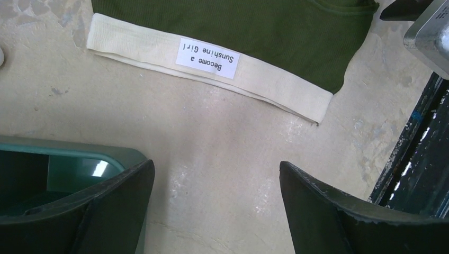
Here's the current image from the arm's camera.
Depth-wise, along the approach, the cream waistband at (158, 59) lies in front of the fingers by 5 inches.
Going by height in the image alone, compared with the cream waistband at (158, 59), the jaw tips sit lower.
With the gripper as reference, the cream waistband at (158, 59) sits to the left.
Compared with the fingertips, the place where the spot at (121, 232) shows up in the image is lower.
